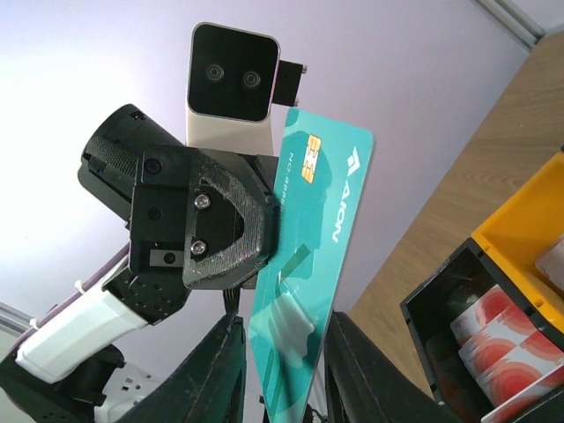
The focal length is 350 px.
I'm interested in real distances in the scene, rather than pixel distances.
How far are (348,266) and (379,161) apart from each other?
225mm

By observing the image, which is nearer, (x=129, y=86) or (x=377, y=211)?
(x=129, y=86)

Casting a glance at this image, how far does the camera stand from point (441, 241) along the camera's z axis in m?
0.56

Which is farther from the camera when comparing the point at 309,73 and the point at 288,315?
the point at 309,73

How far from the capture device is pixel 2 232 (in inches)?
26.52

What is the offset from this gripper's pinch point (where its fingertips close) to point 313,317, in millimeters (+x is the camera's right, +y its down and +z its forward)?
(6, -9, -17)

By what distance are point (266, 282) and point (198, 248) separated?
54mm

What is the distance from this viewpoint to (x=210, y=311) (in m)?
0.75

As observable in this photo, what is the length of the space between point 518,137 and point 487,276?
26.6cm

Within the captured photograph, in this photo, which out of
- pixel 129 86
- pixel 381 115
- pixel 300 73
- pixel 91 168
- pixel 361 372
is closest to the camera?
pixel 361 372

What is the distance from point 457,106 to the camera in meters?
0.68

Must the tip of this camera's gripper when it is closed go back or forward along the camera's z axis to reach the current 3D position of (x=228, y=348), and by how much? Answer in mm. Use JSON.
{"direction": "back", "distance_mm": 19}

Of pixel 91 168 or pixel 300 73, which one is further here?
pixel 91 168

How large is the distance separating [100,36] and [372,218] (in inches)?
23.97

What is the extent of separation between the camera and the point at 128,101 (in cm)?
62.7

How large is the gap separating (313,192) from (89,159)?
8.17 inches

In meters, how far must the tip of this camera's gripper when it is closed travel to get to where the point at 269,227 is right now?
0.03

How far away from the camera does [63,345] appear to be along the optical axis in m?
0.34

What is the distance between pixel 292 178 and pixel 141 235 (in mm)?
111

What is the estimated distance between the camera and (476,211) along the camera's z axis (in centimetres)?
52.4

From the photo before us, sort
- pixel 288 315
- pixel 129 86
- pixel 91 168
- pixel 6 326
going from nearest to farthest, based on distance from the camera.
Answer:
1. pixel 288 315
2. pixel 91 168
3. pixel 129 86
4. pixel 6 326

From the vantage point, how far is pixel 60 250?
0.69m

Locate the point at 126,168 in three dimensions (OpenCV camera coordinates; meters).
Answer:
(-0.105, -0.030, 0.230)

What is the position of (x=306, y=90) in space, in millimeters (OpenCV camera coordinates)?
(43, -231, 649)

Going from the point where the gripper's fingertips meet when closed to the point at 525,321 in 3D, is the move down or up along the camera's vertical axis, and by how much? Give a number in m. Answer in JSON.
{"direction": "down", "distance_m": 0.076}

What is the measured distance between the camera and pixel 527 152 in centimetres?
49.6

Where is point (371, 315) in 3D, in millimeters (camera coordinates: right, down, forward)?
(158, 185, 618)
